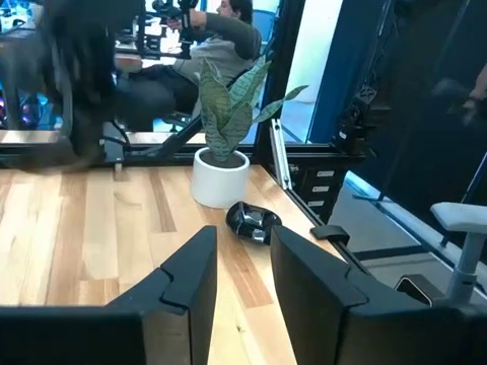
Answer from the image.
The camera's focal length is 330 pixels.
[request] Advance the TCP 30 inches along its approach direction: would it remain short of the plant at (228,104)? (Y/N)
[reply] N
